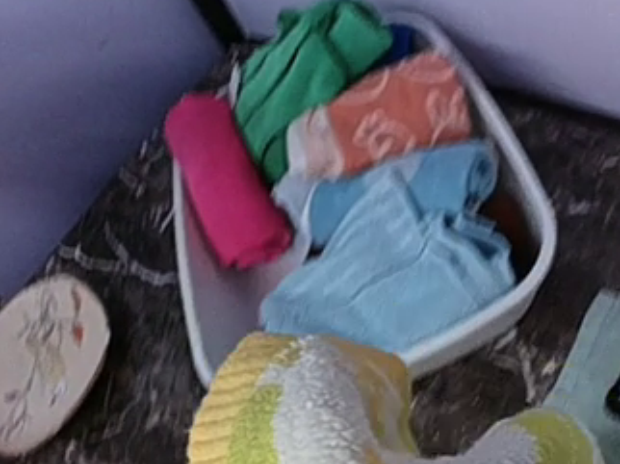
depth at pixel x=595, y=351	0.43 m
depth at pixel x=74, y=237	0.75 m
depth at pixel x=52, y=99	0.74 m
